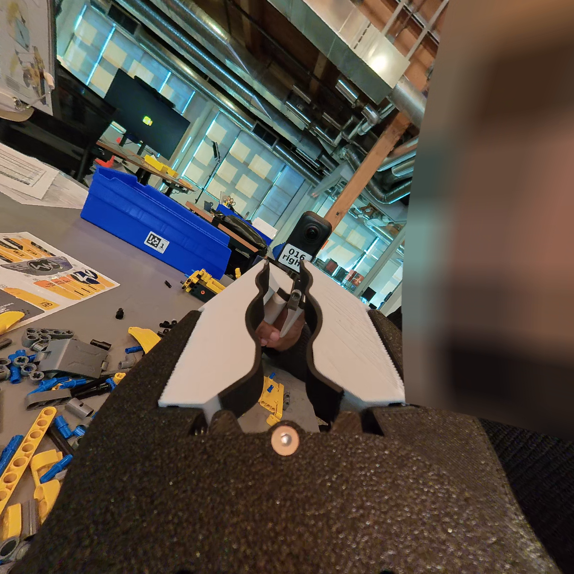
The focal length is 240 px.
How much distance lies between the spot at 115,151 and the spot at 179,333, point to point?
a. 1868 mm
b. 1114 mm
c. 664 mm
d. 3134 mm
d
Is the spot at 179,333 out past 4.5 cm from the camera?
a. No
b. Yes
b
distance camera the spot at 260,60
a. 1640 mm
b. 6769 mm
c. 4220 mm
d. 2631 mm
c
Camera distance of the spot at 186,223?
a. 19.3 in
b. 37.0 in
a
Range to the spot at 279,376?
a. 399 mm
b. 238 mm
a
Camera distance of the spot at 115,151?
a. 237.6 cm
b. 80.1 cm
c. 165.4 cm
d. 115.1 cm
a
